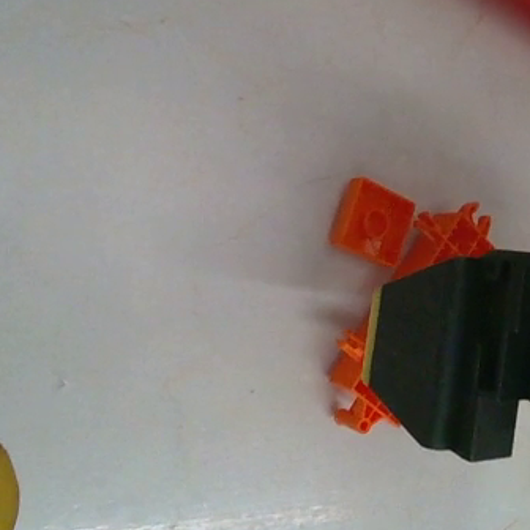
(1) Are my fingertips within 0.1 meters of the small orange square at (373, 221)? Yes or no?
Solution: No
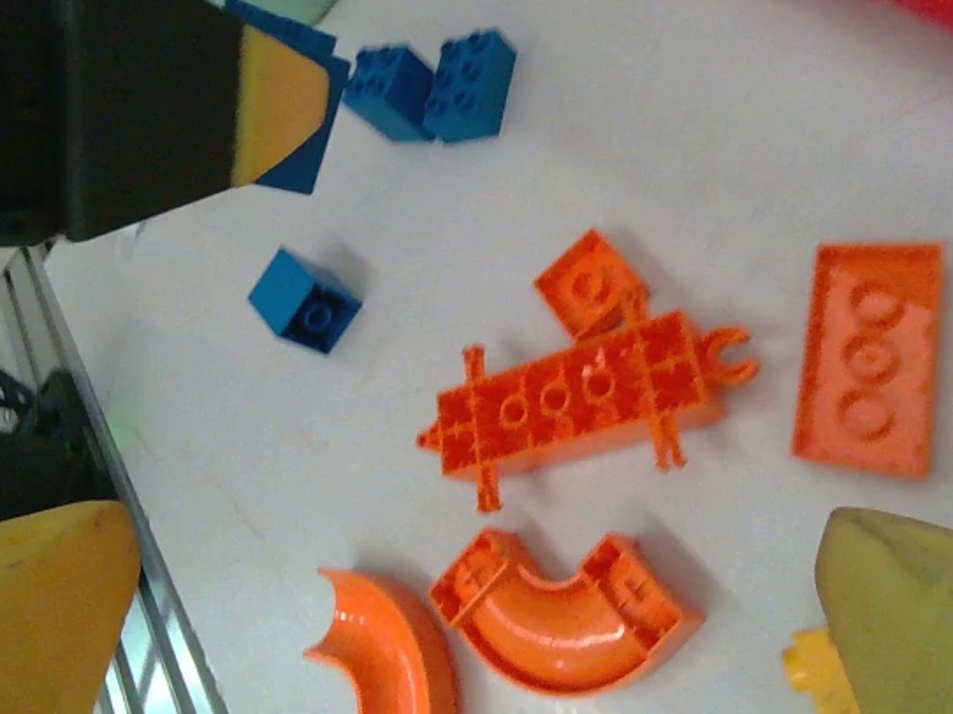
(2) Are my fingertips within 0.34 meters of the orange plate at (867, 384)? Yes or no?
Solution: Yes
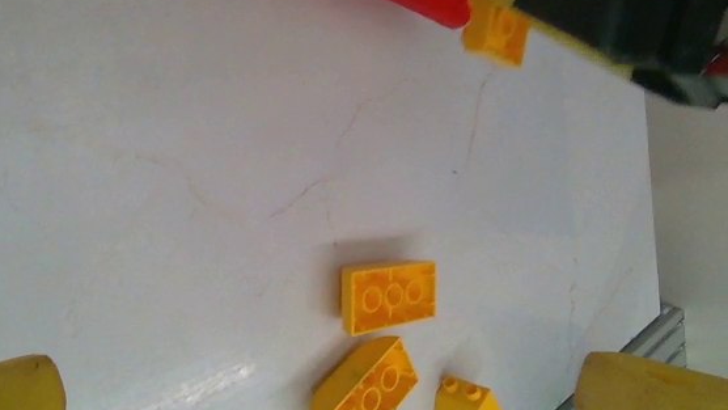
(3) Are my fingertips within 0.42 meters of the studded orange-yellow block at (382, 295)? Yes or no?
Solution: Yes
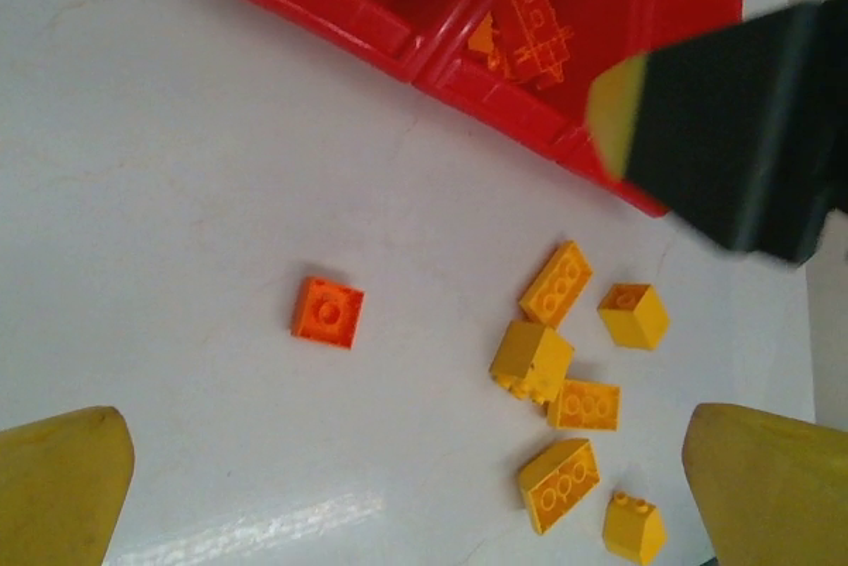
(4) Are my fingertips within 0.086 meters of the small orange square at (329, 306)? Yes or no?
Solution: No
